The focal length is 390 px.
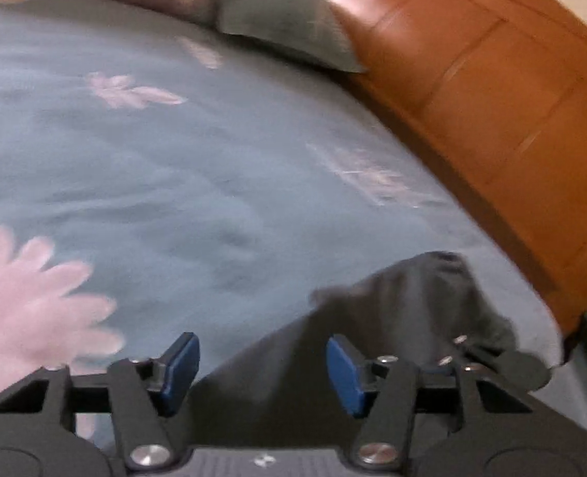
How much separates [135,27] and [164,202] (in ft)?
1.511

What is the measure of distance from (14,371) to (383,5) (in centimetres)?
118.6

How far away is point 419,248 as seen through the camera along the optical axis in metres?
0.480

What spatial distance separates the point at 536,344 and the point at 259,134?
503mm

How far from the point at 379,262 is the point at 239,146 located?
0.190 m

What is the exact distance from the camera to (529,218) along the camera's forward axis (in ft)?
2.398

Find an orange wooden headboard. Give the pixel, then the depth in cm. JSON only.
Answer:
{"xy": [501, 83], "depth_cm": 77.3}

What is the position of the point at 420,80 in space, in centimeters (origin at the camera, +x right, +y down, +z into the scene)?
(33.0, -40.4, 89.5)

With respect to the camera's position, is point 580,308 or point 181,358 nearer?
point 181,358

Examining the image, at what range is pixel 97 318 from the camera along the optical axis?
0.175 meters

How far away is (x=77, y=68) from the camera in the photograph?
13.53 inches

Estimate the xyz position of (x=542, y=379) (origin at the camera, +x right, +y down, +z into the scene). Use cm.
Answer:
(18.0, 9.8, 22.1)

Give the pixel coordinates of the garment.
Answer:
(372,316)

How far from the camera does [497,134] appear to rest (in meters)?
0.778

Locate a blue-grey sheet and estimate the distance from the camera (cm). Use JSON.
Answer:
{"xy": [61, 135], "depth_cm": 25.6}

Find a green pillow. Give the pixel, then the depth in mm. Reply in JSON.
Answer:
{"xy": [284, 21], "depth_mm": 792}

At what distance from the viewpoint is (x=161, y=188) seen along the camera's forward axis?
277 millimetres

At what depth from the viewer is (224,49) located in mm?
692

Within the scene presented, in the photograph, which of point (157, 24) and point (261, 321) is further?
point (157, 24)

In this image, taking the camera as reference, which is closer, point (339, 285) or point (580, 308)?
point (339, 285)

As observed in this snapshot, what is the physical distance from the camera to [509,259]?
74.3 cm
